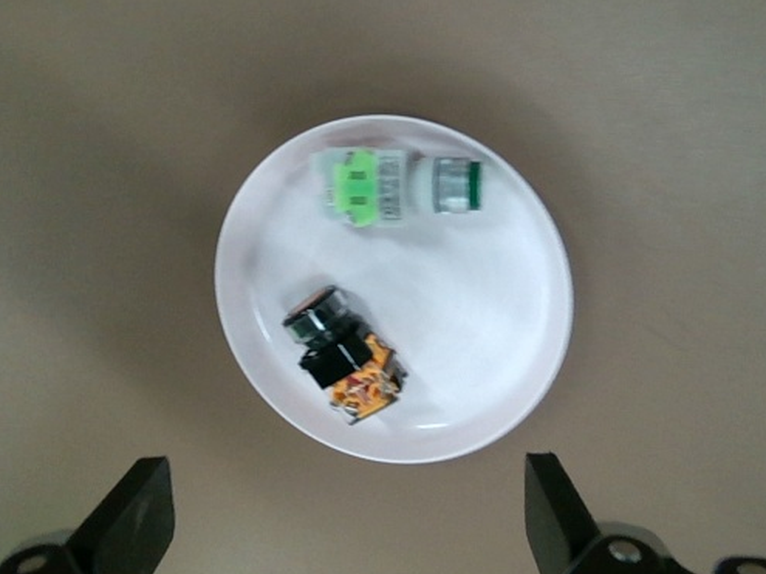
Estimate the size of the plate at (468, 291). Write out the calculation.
Actual size ≈ 18.4 cm
Edges: (265, 160), (523, 418)
Size in the image = √((523 − 265)² + (418 − 160)²) = 365 px
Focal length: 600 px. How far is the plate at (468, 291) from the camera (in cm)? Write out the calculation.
Depth = focal length × actual size ÷ size in the image = 600 × 18.4 ÷ 365 = 30.2 cm
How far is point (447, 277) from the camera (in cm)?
30.9
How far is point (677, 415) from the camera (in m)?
0.30
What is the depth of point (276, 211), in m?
0.32
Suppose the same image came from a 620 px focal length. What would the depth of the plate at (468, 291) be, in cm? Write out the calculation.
Depth = focal length × actual size ÷ size in the image = 620 × 18.4 ÷ 365 = 31.3 cm
